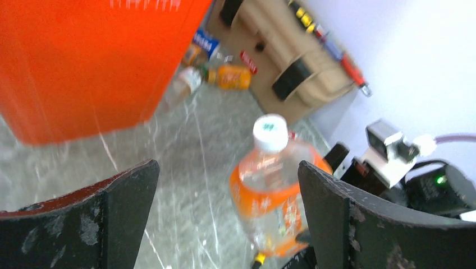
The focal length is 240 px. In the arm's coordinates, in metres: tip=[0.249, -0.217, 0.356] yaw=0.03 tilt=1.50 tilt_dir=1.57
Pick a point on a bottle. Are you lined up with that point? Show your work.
Bottle: at (263, 177)
Spot straight below the gripper: (134, 248)
Gap right in the picture ≈ 0.063 m
Gap up in the picture ≈ 0.026 m
Picture right, in the arm's axes = (cos(yaw), sin(yaw)) = (cos(0.03), sin(0.03)) = (1.000, 0.030)
Picture up, in the arm's axes = (-sin(yaw), cos(yaw)) = (-0.030, 1.000)
Move = gap right · picture right + gap up · picture up = 0.063 · (1.000, 0.030) + 0.026 · (-0.030, 1.000) = (0.062, 0.028) m
Target = tip + move = (0.249, -0.217) + (0.062, 0.028) = (0.311, -0.189) m
Length of the move = √(0.062² + 0.028²) = 0.068 m
Lined up (within 0.02 m)? 0.068 ≥ 0.02, so no
